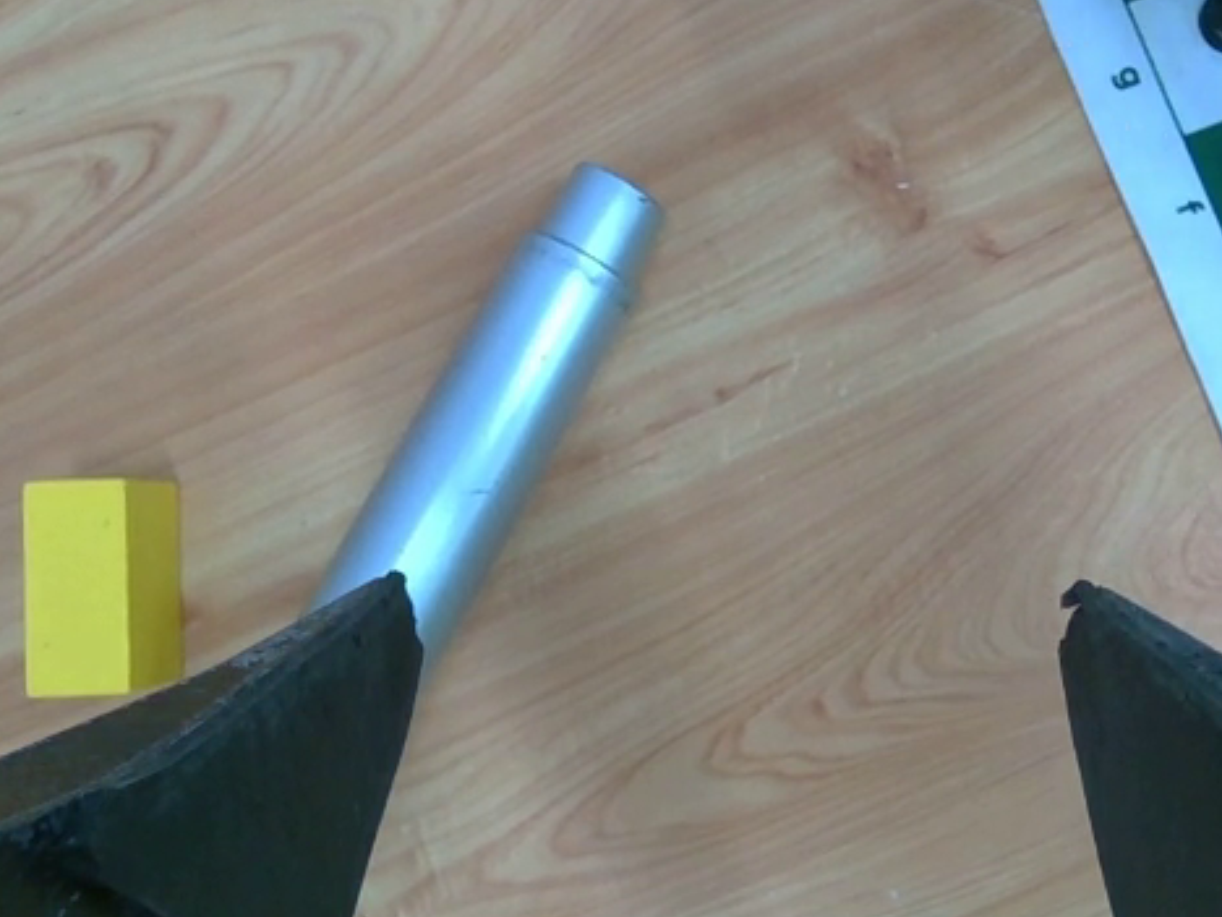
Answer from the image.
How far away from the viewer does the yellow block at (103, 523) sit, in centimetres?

Roughly 25.9 cm

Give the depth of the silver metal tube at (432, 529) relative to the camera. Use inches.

Roughly 9.9 in

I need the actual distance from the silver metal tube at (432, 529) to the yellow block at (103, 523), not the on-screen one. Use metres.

Roughly 0.078 m

